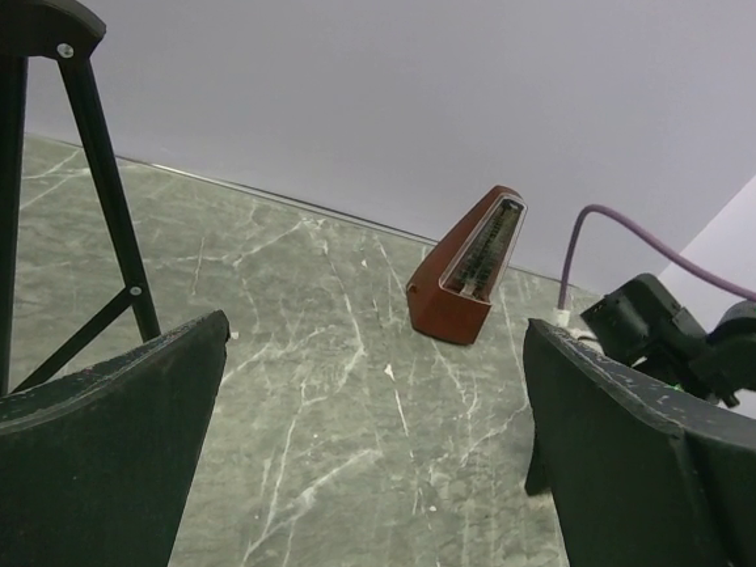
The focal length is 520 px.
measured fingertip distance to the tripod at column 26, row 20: 19.2 cm
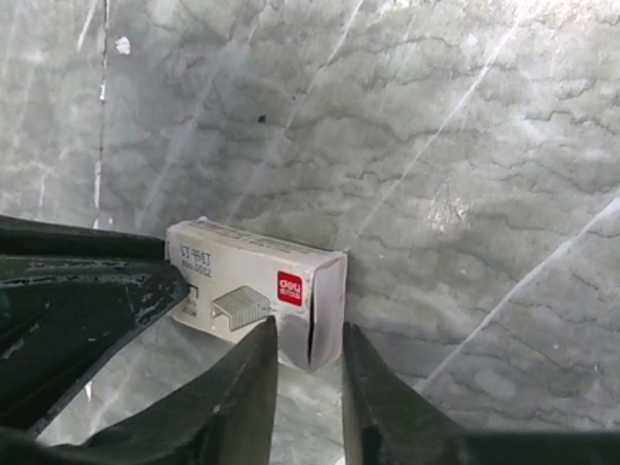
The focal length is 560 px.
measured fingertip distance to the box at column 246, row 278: 2.4 cm
